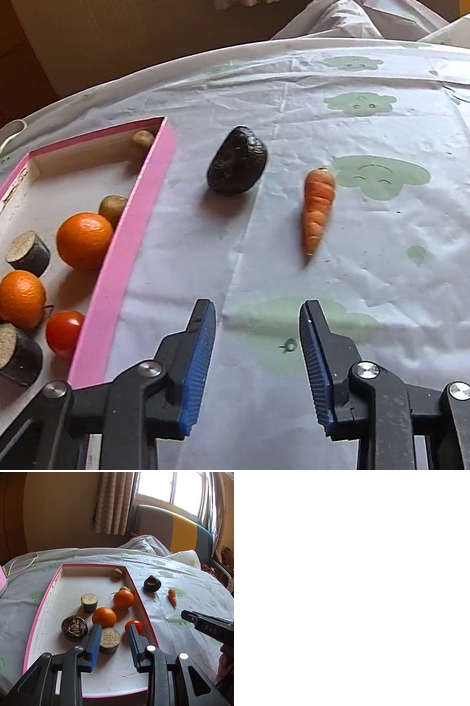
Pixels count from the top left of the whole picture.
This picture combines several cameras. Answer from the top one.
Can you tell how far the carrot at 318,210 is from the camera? approx. 18.1 cm
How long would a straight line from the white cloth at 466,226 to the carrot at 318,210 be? approx. 9.5 cm
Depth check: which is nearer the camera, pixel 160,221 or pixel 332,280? pixel 332,280
